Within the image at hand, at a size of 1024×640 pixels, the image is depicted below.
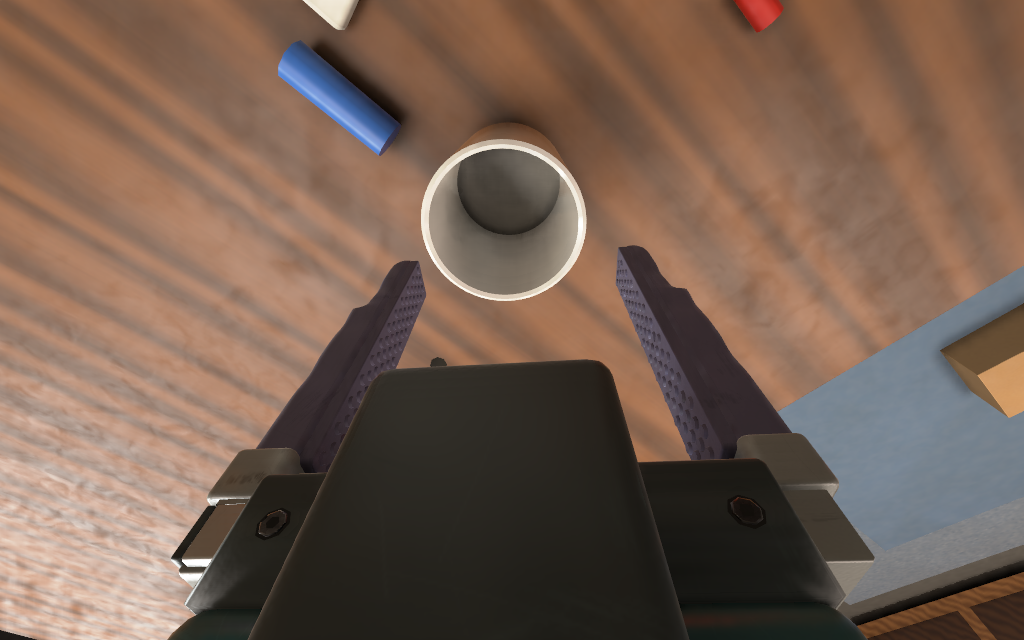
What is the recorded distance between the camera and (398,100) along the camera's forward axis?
0.266 meters

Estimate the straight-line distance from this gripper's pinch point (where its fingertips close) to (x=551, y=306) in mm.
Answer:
183

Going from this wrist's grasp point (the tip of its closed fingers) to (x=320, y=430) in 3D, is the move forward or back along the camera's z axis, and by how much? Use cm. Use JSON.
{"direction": "back", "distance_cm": 7.9}

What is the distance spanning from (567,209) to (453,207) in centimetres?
7.8

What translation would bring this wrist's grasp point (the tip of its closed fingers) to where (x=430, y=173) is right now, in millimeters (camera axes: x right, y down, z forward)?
(-62, -87, 123)

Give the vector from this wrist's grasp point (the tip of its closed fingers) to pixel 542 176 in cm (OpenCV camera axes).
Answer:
(1.9, -8.2, 11.7)

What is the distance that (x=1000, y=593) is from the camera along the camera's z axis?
1.839 m

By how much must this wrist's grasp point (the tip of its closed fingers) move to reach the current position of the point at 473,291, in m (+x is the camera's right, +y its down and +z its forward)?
(-0.025, 0.004, 0.059)

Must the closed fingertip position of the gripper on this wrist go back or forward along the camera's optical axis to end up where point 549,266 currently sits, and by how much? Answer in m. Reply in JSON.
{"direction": "forward", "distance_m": 0.069}

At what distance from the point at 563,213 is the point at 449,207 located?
74 millimetres

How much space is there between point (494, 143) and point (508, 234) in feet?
0.403

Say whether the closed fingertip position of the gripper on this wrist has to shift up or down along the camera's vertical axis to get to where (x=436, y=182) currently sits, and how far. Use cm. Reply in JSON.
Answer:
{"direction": "up", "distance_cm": 4.7}

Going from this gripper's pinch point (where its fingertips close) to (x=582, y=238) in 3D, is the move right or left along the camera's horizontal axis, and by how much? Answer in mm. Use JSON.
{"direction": "right", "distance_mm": 34}

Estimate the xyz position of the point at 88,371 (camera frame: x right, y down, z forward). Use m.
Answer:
(-0.421, 0.051, 0.397)

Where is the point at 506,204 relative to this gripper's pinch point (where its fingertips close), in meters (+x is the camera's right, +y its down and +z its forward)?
(-0.007, -0.065, 0.128)

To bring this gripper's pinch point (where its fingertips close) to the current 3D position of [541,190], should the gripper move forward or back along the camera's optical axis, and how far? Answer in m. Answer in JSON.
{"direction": "forward", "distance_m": 0.122}

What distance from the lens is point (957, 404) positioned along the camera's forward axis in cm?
132.8

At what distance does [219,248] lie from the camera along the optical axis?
325mm

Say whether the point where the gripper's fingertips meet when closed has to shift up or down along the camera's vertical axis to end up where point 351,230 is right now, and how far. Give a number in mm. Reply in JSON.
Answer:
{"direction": "up", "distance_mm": 50}

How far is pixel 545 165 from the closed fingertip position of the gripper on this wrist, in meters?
0.145
